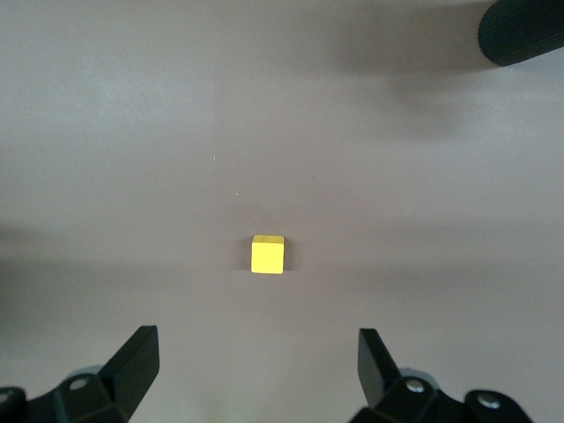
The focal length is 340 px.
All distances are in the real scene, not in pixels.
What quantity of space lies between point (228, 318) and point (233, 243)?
0.459 ft

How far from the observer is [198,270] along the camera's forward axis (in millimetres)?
590

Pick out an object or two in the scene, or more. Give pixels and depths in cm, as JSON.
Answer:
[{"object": "yellow block", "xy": [267, 255], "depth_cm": 52.8}]

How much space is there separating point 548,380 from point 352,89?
0.637 meters

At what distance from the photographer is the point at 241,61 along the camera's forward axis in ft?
1.712

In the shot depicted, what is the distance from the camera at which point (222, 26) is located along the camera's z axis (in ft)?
1.680

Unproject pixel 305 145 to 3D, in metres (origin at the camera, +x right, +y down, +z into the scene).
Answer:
(0.034, -0.107, 0.546)

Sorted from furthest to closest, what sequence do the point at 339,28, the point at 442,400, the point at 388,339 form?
the point at 388,339 → the point at 339,28 → the point at 442,400

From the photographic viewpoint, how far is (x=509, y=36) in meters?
0.443

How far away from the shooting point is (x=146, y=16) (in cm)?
51.0

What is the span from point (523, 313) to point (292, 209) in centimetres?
45.2

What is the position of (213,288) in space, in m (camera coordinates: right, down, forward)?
(-0.123, 0.133, 0.597)

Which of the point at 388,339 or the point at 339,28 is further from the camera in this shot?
the point at 388,339

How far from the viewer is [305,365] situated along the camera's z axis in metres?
0.625

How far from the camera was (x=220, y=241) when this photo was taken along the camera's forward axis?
0.579 m

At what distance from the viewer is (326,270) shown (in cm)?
58.8

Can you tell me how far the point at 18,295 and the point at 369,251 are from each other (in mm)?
624

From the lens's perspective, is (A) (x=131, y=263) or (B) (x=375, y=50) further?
(A) (x=131, y=263)
